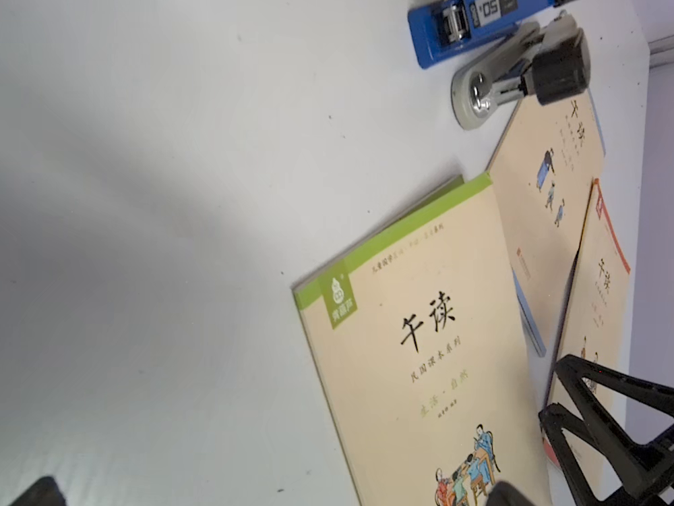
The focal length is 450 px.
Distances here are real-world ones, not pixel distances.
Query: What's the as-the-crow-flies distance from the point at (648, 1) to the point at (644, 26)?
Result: The distance of the point at (648, 1) from the point at (644, 26) is about 4.3 cm.
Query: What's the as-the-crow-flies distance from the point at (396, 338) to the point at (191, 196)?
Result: The distance of the point at (396, 338) from the point at (191, 196) is about 14.1 cm.
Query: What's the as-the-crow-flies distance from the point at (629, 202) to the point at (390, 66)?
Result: The distance of the point at (629, 202) from the point at (390, 66) is about 55.0 cm.
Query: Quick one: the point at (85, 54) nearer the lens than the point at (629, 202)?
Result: Yes.
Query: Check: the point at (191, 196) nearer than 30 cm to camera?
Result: Yes.
